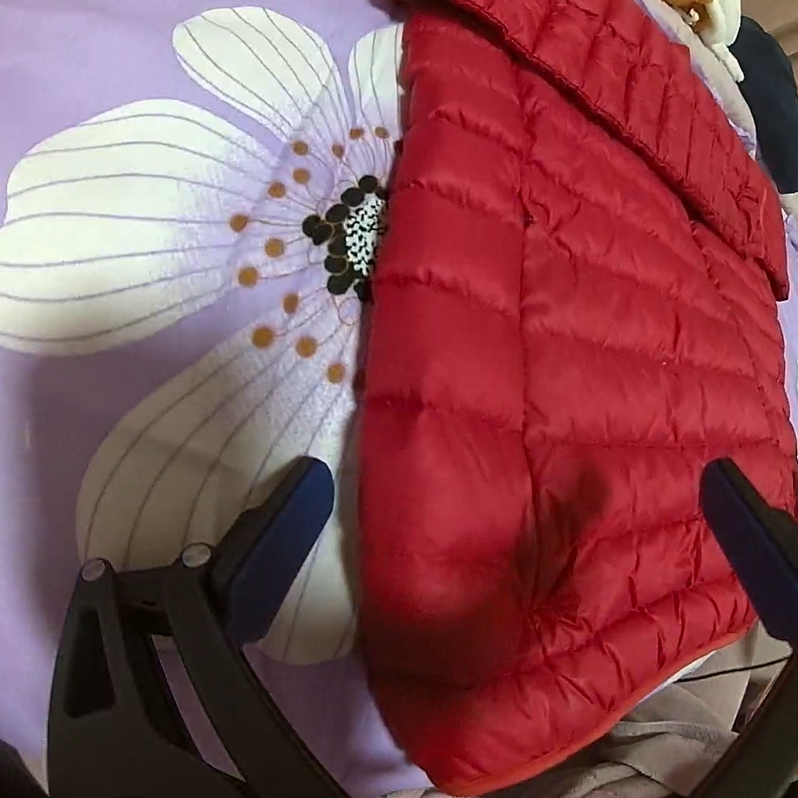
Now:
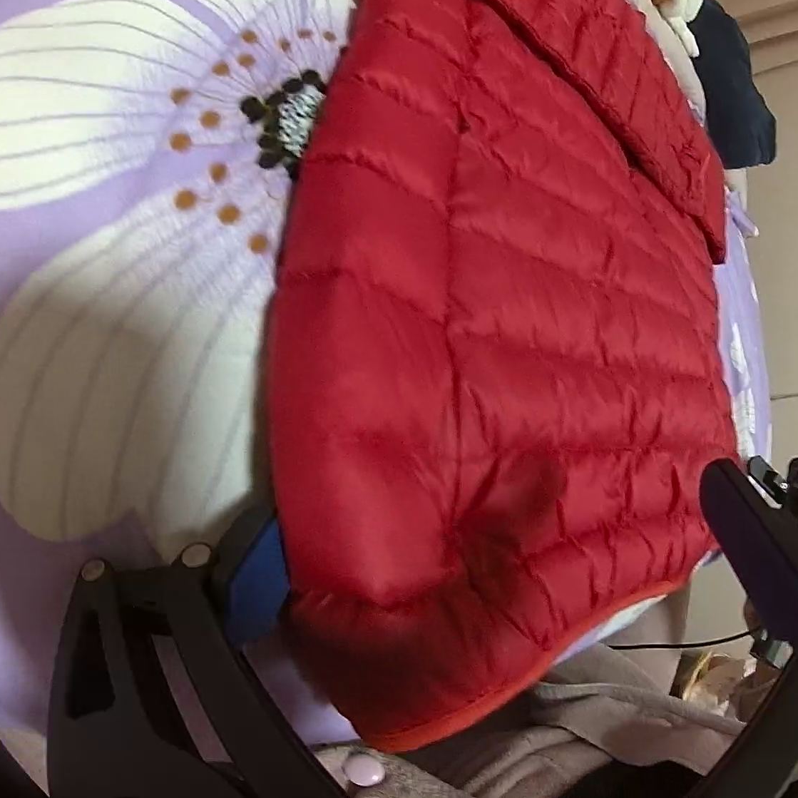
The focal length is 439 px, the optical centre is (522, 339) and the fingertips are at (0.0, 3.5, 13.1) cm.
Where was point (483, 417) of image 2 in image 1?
[560, 515]
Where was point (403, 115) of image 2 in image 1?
[468, 220]
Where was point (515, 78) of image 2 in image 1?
[573, 154]
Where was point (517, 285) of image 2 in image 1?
[590, 380]
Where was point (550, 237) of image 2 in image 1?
[619, 323]
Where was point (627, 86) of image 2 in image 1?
[681, 138]
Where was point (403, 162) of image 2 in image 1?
[473, 274]
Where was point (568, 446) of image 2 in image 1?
[641, 527]
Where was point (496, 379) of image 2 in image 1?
[572, 477]
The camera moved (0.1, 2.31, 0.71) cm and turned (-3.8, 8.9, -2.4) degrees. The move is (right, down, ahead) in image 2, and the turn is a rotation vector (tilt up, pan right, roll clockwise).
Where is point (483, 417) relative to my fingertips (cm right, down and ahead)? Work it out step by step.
In image 1: (560, 515)
Lens distortion: too large to triangulate
Depth by eye ≈ 11.8 cm
Right of the camera = (x − centre x) × depth / focal length = (483 − 522) × 11.8 / 439 = -1.0 cm
Down from the camera = (y − centre y) × depth / focal length = (417 − 339) × 11.8 / 439 = 2.1 cm
From the fingertips = (right, down, depth) − fingertips = (-1.0, 2.1, 11.8) − (0.0, 3.5, 13.1) = (-1.0, -1.4, -1.3) cm
Would the fingertips close on that exact spot? maybe
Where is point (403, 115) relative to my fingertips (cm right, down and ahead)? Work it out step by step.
In image 1: (468, 220)
Lens distortion: too large to triangulate
Depth by eye ≈ 12.2 cm
Right of the camera ≈ -3.8 cm
Down from the camera ≈ -7.1 cm
From the fingertips = (right, down, depth) − fingertips = (-3.8, -7.1, 12.2) − (0.0, 3.5, 13.1) = (-3.8, -10.6, -0.9) cm
Would the fingertips close on that exact spot? no
